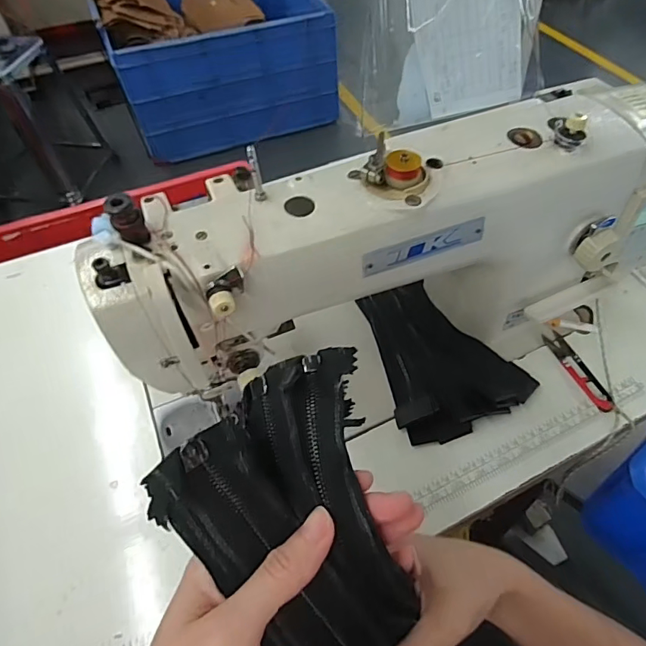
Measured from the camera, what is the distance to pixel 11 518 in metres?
0.462

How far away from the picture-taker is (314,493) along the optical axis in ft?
0.686

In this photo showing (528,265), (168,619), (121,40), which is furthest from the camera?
(121,40)

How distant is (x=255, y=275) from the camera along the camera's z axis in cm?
32.0

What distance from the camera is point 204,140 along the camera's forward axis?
6.735 feet

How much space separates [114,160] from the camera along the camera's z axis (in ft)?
7.149

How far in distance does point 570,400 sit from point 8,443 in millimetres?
567

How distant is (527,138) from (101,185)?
211.8cm

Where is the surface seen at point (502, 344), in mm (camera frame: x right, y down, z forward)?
(200, 25, 506)

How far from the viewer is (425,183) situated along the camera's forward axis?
343 mm

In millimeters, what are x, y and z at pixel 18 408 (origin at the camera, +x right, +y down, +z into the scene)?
(-314, 90, 529)

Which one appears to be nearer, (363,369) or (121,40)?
(363,369)

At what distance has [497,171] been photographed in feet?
1.173

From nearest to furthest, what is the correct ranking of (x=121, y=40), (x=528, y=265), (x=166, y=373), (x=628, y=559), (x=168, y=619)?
(x=168, y=619) < (x=166, y=373) < (x=528, y=265) < (x=628, y=559) < (x=121, y=40)

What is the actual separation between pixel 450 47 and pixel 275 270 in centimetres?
51.8

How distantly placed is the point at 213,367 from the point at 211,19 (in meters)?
2.331

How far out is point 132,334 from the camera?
326mm

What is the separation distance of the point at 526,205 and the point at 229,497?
1.107 feet

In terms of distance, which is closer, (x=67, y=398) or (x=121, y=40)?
(x=67, y=398)

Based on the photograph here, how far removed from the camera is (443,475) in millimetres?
429

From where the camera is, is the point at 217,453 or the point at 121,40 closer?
the point at 217,453

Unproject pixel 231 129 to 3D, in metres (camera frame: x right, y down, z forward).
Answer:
(-0.373, -0.810, 2.051)

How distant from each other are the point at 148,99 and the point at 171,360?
6.197 ft
